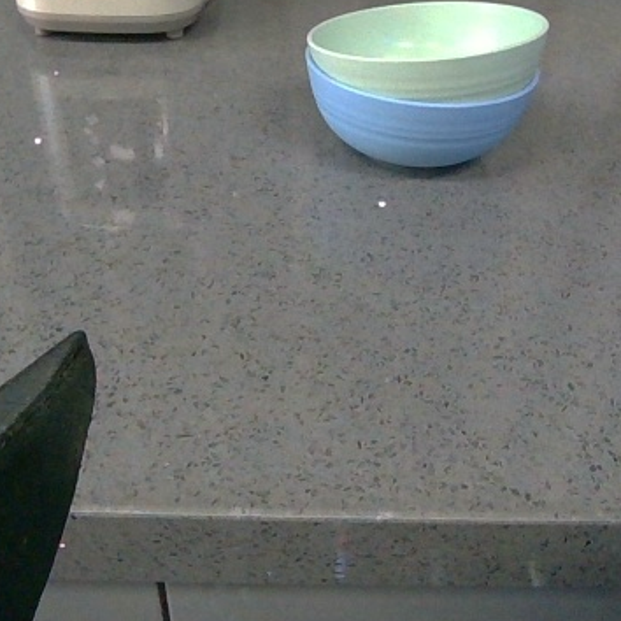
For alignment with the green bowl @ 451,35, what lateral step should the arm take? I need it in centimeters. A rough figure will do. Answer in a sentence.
Compared with the fingertips, the green bowl @ 451,35 sits off to the side by 8 cm right.
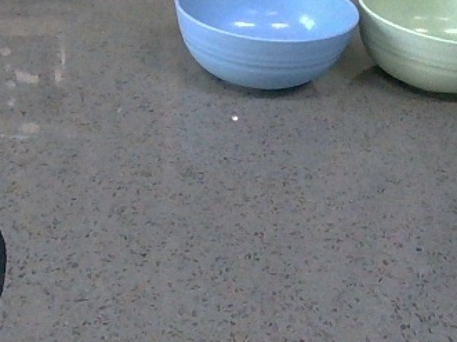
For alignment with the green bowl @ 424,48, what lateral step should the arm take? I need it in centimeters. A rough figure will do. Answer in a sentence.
Compared with the fingertips, the green bowl @ 424,48 sits off to the side by 16 cm right.
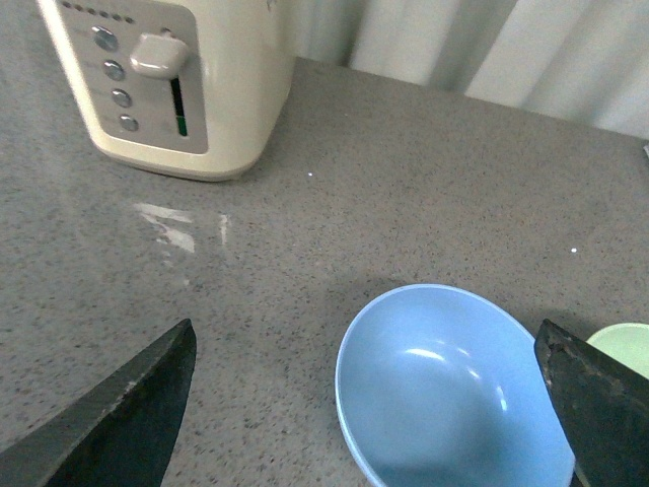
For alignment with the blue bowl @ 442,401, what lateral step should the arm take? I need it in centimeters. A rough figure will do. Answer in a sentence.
Compared with the fingertips, the blue bowl @ 442,401 sits off to the side by 7 cm right.
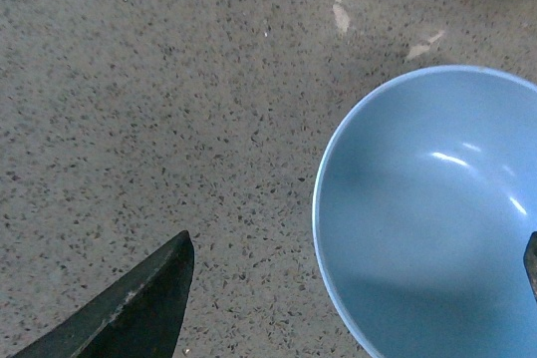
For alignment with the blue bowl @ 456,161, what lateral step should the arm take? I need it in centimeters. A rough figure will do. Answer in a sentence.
Compared with the fingertips, the blue bowl @ 456,161 sits off to the side by 6 cm right.
